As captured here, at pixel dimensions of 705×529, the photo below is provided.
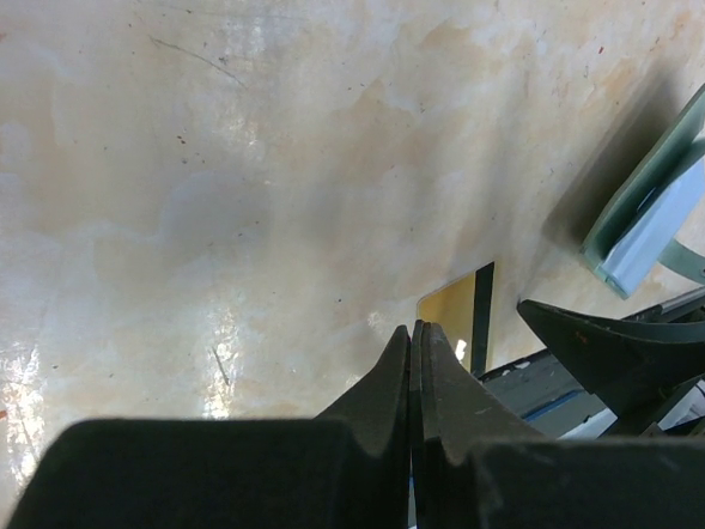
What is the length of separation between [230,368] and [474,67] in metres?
0.138

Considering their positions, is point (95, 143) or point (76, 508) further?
point (95, 143)

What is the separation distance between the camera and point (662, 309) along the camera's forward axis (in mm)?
444

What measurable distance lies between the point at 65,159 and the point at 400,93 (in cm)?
9.7

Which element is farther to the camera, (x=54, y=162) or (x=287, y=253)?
(x=287, y=253)

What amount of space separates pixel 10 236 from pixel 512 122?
0.171 m

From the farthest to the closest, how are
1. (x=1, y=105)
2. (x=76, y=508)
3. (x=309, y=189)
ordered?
(x=309, y=189)
(x=1, y=105)
(x=76, y=508)

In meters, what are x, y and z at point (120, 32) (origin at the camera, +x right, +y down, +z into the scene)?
(-0.051, -0.051, 0.121)

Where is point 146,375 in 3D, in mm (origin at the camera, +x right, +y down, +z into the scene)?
(-64, 35, 172)

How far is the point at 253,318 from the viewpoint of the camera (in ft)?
0.606

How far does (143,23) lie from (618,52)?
19.9 centimetres

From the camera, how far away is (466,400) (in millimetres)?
89

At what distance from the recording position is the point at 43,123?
0.403 ft

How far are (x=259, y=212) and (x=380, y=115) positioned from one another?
0.050 metres

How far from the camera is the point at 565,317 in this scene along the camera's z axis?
0.253 meters

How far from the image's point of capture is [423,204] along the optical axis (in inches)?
7.94

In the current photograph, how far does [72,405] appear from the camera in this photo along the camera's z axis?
16.4 cm

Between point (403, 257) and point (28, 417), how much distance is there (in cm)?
13.3

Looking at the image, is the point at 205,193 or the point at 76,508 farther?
the point at 205,193

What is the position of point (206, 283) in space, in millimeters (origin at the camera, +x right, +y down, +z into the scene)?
(-44, 6, 167)

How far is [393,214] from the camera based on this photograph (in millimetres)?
196

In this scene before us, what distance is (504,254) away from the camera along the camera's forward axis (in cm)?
25.3

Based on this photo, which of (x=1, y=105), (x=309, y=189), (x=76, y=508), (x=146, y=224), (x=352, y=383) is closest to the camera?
(x=76, y=508)
